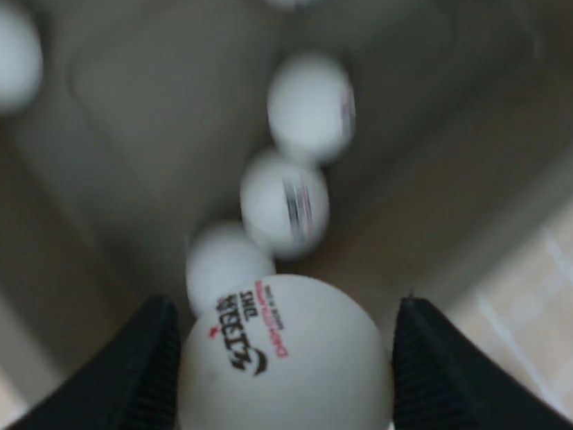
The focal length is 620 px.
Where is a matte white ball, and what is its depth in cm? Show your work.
Location: (312, 92)
Endpoints: (267, 109), (354, 109)
Size in the image = 354 - 267 = 87 px
Physical size ≈ 4.0 cm
Distance = focal length · physical size / size in the image = 620 · 4.0 / 87 = 28.5 cm
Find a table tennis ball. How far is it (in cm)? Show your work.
Location: (285, 356)
Endpoints: (182, 352), (386, 352)
Size in the image = 386 - 182 = 204 px
Physical size ≈ 3.4 cm
Distance = focal length · physical size / size in the image = 620 · 3.4 / 204 = 10.3 cm
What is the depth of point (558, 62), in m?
0.32
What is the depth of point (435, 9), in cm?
32.4
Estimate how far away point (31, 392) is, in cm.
19.6
